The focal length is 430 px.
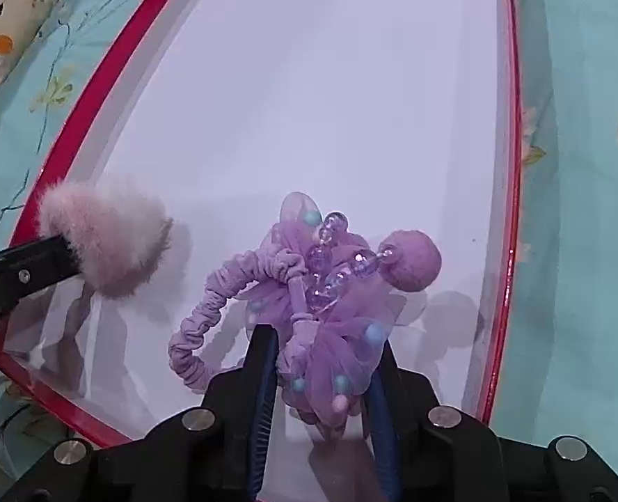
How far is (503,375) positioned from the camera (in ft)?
0.392

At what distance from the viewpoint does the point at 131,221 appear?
165mm

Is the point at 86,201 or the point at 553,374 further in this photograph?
the point at 86,201

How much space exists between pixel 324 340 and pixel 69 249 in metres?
0.114

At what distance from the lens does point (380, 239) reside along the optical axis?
0.147 meters

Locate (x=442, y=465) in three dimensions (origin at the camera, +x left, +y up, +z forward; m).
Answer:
(-0.024, -0.040, 0.070)

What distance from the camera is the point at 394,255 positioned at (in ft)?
0.354

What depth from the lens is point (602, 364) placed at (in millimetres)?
109

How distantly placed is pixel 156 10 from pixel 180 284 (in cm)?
18.5

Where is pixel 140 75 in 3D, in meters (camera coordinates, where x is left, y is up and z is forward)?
(0.103, 0.105, 0.231)

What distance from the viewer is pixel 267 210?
0.167 meters

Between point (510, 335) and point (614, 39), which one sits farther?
point (614, 39)

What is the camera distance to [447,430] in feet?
0.247

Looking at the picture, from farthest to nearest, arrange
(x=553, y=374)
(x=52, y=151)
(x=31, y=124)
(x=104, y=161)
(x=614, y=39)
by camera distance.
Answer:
(x=31, y=124)
(x=104, y=161)
(x=52, y=151)
(x=614, y=39)
(x=553, y=374)

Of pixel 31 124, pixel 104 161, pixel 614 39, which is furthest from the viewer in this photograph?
pixel 31 124

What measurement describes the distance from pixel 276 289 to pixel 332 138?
0.077m

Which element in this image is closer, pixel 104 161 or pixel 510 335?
pixel 510 335

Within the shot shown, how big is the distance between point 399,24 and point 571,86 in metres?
0.086

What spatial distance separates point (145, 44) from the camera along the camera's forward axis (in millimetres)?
230

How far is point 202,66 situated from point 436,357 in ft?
0.622

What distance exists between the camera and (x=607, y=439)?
9.9cm

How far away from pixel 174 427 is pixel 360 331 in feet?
0.161

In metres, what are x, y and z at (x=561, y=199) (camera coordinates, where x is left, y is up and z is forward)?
(-0.088, 0.017, 0.131)
